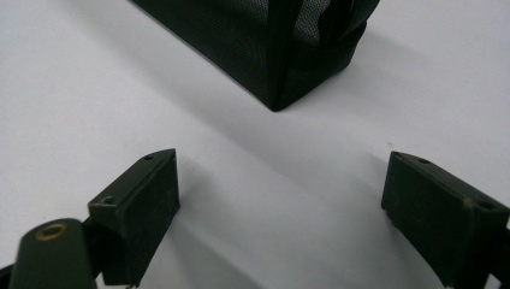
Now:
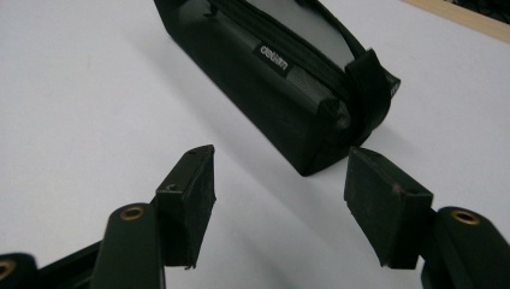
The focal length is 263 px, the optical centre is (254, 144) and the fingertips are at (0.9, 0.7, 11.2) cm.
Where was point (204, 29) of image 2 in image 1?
out of view
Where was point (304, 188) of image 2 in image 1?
[280, 129]
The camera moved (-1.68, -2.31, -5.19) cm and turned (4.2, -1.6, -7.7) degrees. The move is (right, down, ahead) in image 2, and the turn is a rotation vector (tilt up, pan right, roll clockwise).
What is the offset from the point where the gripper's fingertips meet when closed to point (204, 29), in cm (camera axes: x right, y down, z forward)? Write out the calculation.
In image 1: out of view, so can't triangulate
Depth ~ 18.6 cm
Right of the camera = (x - centre x) * depth / focal length = (204 - 254) * 18.6 / 263 = -3.5 cm
Down from the camera = (y - centre y) * depth / focal length = (29 - 144) * 18.6 / 263 = -8.1 cm
From the fingertips = (right, down, depth) - fingertips = (-3.5, -8.1, 18.6) - (0.9, 0.7, 11.2) = (-4.4, -8.8, 7.4) cm
Would the fingertips close on that exact spot? no
